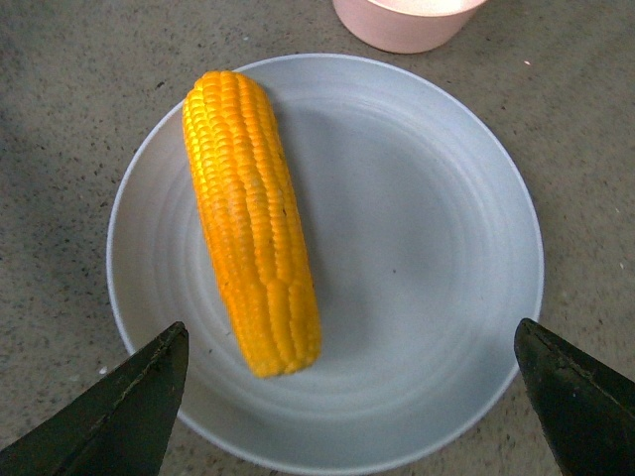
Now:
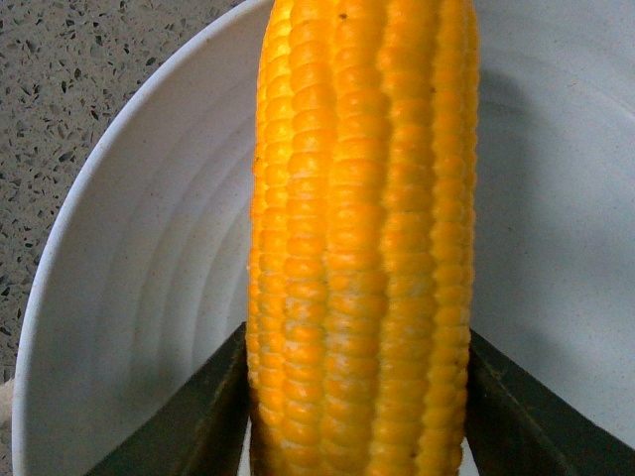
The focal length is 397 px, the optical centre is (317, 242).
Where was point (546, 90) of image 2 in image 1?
[329, 109]
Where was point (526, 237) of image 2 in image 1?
[341, 178]
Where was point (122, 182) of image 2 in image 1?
[135, 196]
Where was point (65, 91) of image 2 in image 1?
[97, 175]
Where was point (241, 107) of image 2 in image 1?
[181, 154]
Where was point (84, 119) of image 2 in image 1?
[108, 185]
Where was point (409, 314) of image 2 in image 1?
[256, 196]
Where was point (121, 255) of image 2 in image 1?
[141, 229]
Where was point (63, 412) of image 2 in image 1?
[131, 298]
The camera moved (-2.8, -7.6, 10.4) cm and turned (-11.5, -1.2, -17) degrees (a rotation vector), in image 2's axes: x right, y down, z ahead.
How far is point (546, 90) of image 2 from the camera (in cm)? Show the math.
Same point in image 1: (329, 109)
Lens distortion: small
Without the rotation = (329, 109) rotated by (11.5, 1.2, 17) degrees = (393, 25)
Disparity in x = 393 - 546 = -153 px
Pixels from centre = 393 - 317 = 76 px
Depth = (focal length · move right - pixels from centre · move ahead) / disparity = (397 · (-2.8) - 76 · 10.4) / (-153) = (-1111.6 - 790.4) / (-153) = -1902 / (-153) = 12.4 cm
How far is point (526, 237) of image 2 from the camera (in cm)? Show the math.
Same point in image 1: (341, 178)
Lens distortion: small
Without the rotation = (341, 178) rotated by (11.5, 1.2, 17) degrees = (382, 105)
Disparity in x = 382 - 526 = -144 px
Pixels from centre = 382 - 317 = 65 px
Depth = (focal length · move right - pixels from centre · move ahead) / disparity = (397 · (-2.8) - 65 · 10.4) / (-144) = (-1111.6 - 676) / (-144) = -1787.6 / (-144) = 12.4 cm
